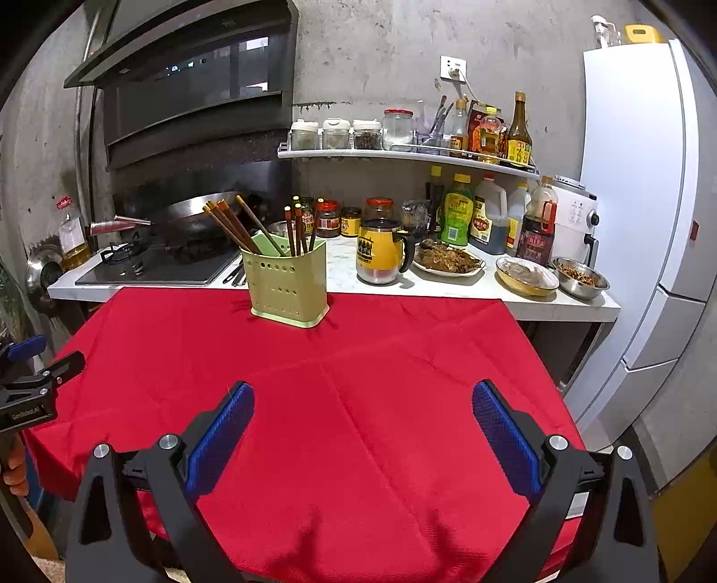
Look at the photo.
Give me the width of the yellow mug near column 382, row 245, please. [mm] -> 122 millimeters
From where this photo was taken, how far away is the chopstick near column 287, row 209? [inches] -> 12.2 inches
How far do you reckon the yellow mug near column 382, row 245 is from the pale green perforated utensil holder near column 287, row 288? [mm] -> 221 millimeters
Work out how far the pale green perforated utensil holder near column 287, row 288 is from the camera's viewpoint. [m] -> 0.437 meters
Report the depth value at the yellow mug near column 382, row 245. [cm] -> 55.4 centimeters
